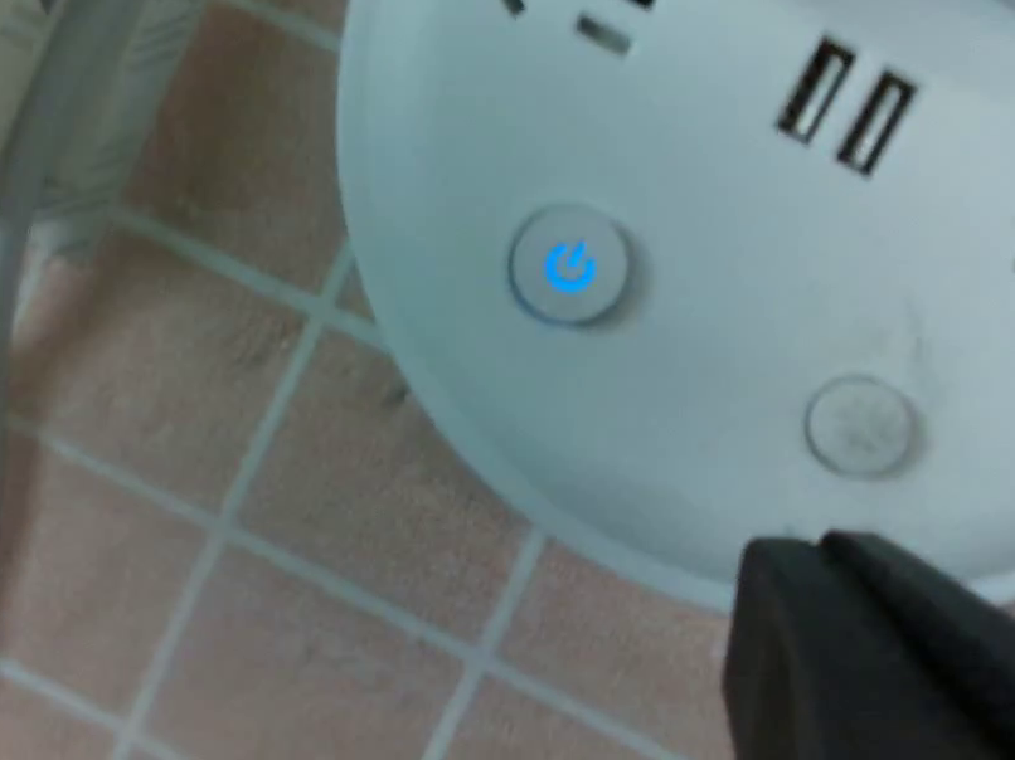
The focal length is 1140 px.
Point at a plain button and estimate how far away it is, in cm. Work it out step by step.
Pixel: (860, 427)
Edge pixels: (804, 427), (919, 427)
Size in pixels = 919 - 804 = 115 px
Physical size ~ 1.6 cm
Distance from the camera = focal length * physical size / size in pixels = 1140 * 1.6 / 115 = 15.9 cm
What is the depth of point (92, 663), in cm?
20.1
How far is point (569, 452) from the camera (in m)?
0.161
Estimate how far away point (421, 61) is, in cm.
16.1
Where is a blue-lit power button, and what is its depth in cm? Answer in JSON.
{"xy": [569, 267], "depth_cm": 15.8}
